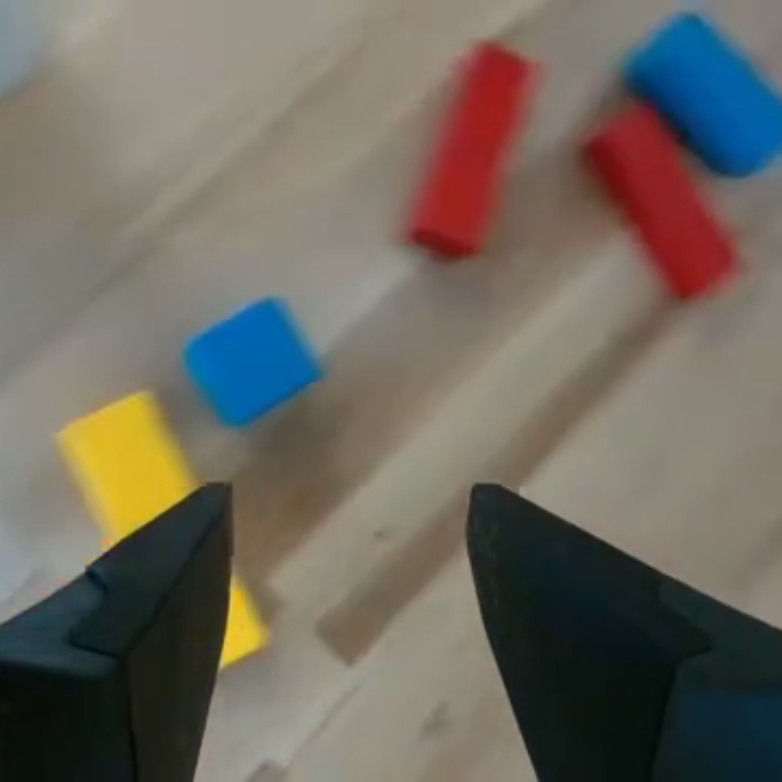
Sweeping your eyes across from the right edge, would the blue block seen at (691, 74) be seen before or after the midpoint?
Before
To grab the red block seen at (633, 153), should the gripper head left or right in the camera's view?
Right
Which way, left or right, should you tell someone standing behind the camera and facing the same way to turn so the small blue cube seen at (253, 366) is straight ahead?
Left
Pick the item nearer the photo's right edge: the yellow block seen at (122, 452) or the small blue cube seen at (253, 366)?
The small blue cube
